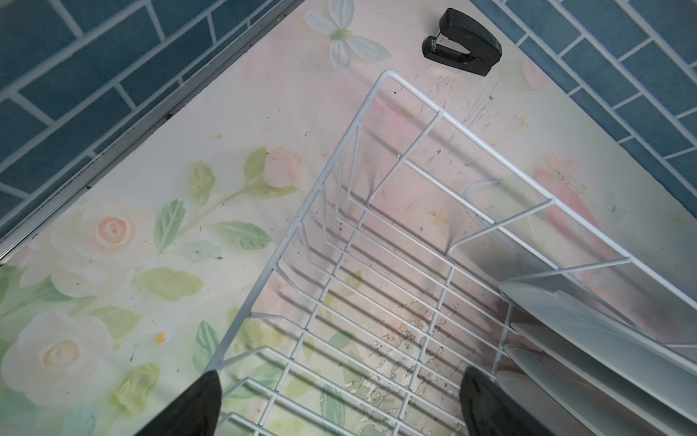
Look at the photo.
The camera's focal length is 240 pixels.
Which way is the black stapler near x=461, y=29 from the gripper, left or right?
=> right
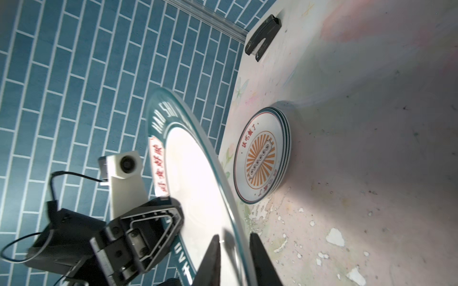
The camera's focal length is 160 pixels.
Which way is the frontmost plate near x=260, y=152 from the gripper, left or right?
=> right
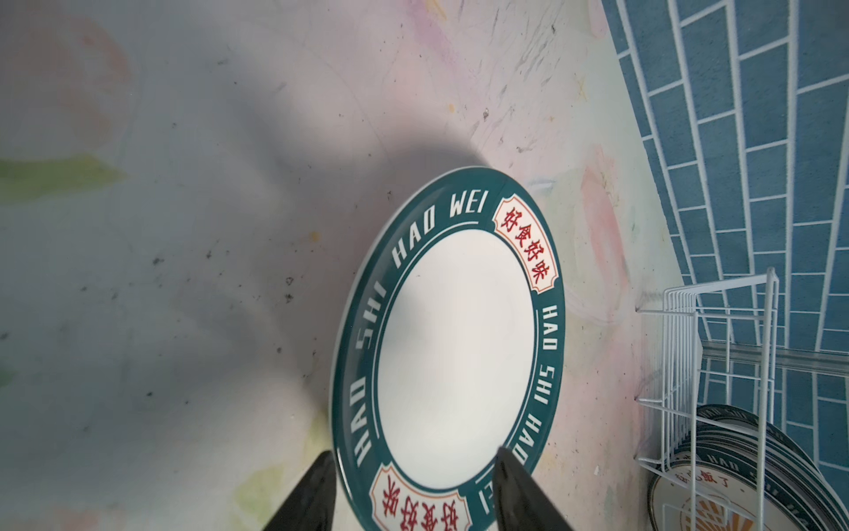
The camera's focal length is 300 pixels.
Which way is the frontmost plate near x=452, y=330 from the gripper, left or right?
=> right
